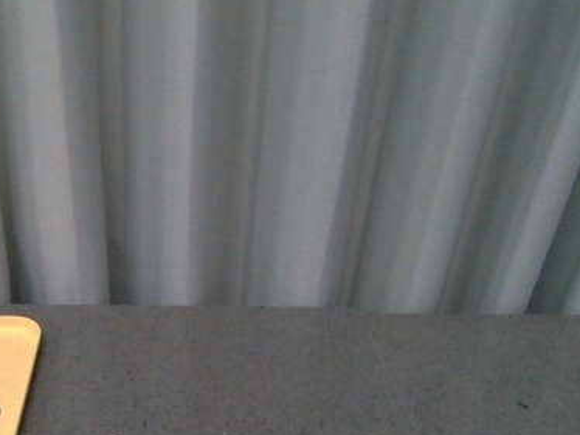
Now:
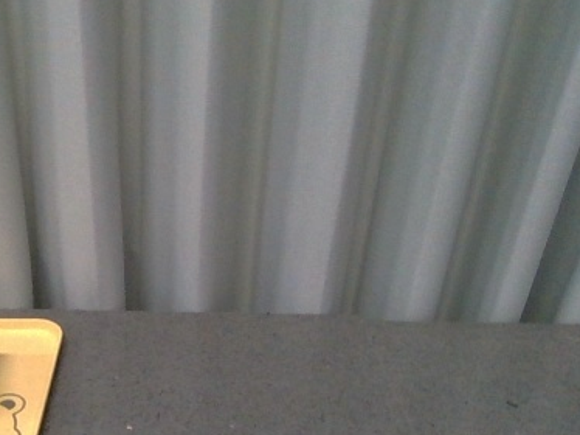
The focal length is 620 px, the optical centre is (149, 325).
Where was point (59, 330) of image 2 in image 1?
[37, 327]
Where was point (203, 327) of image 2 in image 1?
[193, 322]
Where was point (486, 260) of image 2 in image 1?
[491, 248]
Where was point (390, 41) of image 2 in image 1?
[392, 12]
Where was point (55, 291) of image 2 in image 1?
[34, 284]
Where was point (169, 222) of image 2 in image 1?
[155, 211]
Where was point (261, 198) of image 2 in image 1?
[253, 184]
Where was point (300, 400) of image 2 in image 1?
[297, 403]
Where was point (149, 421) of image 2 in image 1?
[135, 430]
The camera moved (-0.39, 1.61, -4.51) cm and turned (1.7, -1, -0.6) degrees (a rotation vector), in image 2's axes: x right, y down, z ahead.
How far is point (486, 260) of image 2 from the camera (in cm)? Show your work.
Match in image 1: (491, 248)
Lens distortion: small
Corrected for the turn = (491, 248) rotated by (-1.7, 1, 0.6) degrees = (505, 270)
Parallax in x = 505 - 486 = 19 px
Pixels from centre = 505 - 149 = 356 px
Depth = (focal length * move right - pixels from centre * move ahead) / parallax = (620 * (-0.39) - 356 * (-4.51)) / 19 = (-241.8 - (-1605.56)) / 19 = 1363.76 / 19 = 71.8 cm
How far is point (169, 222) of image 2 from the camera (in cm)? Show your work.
Match in image 1: (155, 211)
Lens distortion: small
Corrected for the turn = (155, 211) rotated by (-1.7, 1, 0.6) degrees = (167, 230)
Parallax in y = 230 - 222 = 8 px, too small to triangulate
Depth by eye ≈ 70.1 cm
